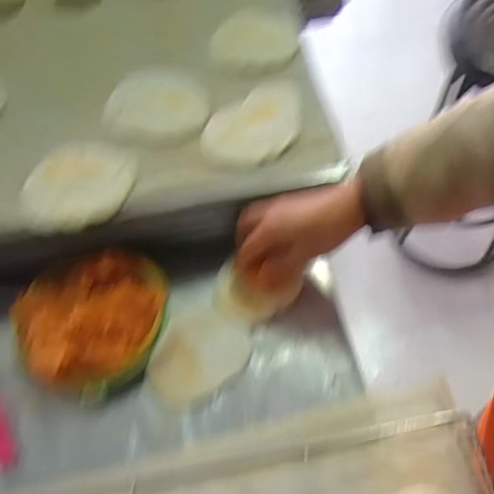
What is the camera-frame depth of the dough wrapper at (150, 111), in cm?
47.0
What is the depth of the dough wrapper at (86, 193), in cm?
42.5
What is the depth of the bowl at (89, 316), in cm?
42.5
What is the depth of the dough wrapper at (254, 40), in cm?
51.2
